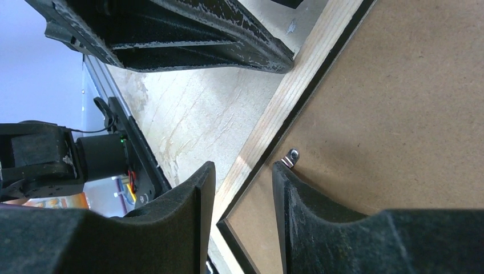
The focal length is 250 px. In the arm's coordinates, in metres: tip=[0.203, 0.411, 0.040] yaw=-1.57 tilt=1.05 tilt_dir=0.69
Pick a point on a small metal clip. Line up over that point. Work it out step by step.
Small metal clip: pixel (289, 160)
Spot straight below the gripper: (255, 163)
Gap right in the picture ≈ 0.020 m
Gap up in the picture ≈ 0.005 m
Picture right, in the arm's axes = (cos(yaw), sin(yaw)) = (cos(-1.57), sin(-1.57)) = (0.001, -1.000)
Picture up, in the arm's axes = (-sin(yaw), cos(yaw)) = (1.000, 0.001)
Move = gap right × picture right + gap up × picture up = 0.020 × (0.001, -1.000) + 0.005 × (1.000, 0.001) = (0.005, -0.020) m
Goal = tip + move = (0.203, 0.411) + (0.005, -0.020) = (0.208, 0.391) m
Distance to move = √(0.005² + (-0.020)²) = 0.021 m
Already lined up (within 0.02 m)? 0.021 ≥ 0.02, so no
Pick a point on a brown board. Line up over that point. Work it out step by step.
Brown board: pixel (385, 133)
Spot straight below the gripper: (255, 163)
Gap right in the picture ≈ 0.071 m
Gap up in the picture ≈ 0.025 m
Picture right, in the arm's axes = (cos(yaw), sin(yaw)) = (cos(-1.57), sin(-1.57)) = (0.001, -1.000)
Picture up, in the arm's axes = (-sin(yaw), cos(yaw)) = (1.000, 0.001)
Move = gap right × picture right + gap up × picture up = 0.071 × (0.001, -1.000) + 0.025 × (1.000, 0.001) = (0.025, -0.071) m
Goal = tip + move = (0.203, 0.411) + (0.025, -0.071) = (0.228, 0.340) m
Distance to move = √(0.025² + (-0.071)²) = 0.075 m
Already lined up (within 0.02 m)? 0.075 ≥ 0.02, so no
